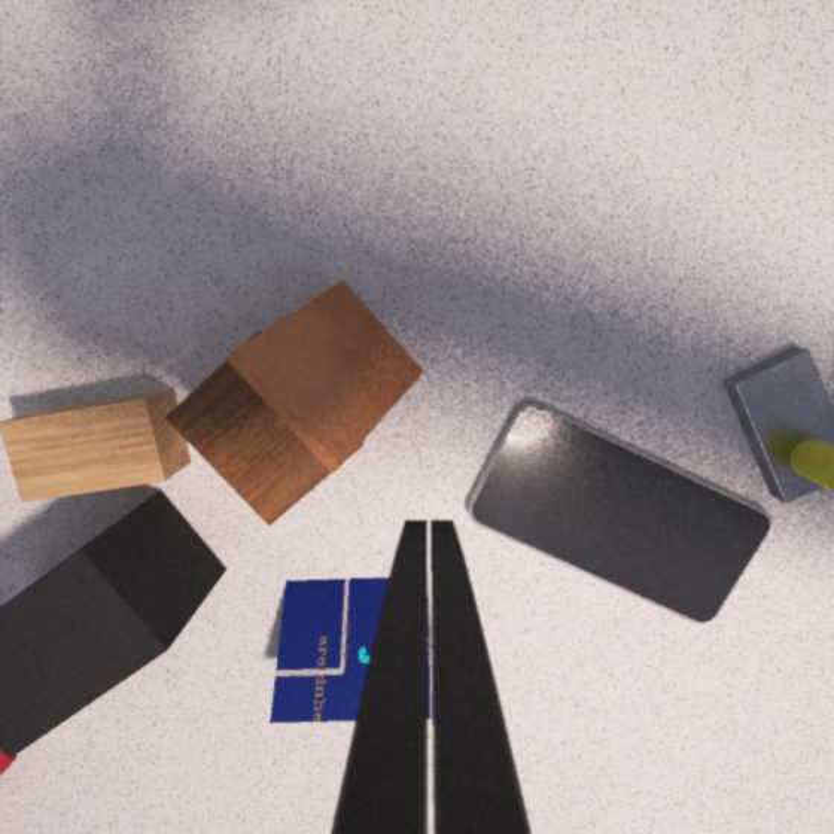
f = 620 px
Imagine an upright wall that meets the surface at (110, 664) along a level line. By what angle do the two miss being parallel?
90°
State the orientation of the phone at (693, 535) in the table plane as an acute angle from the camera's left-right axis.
25°
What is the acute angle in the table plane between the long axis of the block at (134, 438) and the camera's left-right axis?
9°
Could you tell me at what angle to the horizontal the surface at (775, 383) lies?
0°
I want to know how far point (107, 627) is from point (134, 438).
8 cm
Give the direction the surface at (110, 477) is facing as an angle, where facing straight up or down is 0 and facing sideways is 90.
0°
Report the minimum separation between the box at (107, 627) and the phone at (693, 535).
13 cm
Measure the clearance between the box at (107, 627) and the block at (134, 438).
1 cm
